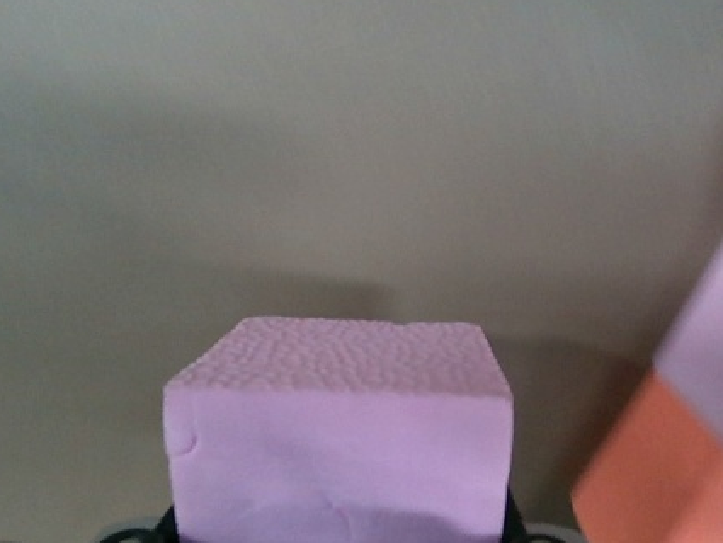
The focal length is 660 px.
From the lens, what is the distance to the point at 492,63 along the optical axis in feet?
0.68

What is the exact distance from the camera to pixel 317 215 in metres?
0.22

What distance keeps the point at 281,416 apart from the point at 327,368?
0.052ft

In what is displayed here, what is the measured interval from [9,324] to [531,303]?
0.19 meters

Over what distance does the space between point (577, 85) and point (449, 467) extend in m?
0.14

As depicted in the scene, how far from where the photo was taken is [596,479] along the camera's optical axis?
0.754 feet

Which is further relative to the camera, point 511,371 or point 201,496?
point 511,371

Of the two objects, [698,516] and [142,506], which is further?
[142,506]

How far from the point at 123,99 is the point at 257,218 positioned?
0.06 m

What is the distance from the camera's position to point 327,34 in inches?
8.19

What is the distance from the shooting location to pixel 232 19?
8.24 inches

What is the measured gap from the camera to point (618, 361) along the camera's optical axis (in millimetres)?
228

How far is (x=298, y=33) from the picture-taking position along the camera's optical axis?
20.9 centimetres

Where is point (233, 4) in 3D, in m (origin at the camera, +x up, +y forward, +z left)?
(0.084, 0.208, 0.040)

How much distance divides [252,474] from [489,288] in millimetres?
134

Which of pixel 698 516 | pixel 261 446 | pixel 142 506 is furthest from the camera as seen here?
pixel 142 506

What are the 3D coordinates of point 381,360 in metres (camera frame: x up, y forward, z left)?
(-0.017, 0.127, -0.004)

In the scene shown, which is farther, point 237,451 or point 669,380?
point 669,380

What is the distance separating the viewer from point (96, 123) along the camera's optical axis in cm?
22.1

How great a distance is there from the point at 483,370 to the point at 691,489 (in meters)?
0.10

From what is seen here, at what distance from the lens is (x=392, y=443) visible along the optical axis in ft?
0.35

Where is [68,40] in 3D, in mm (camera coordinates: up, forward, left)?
(75, 215, 94)

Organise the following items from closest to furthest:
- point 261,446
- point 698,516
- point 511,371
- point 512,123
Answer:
point 261,446
point 698,516
point 512,123
point 511,371
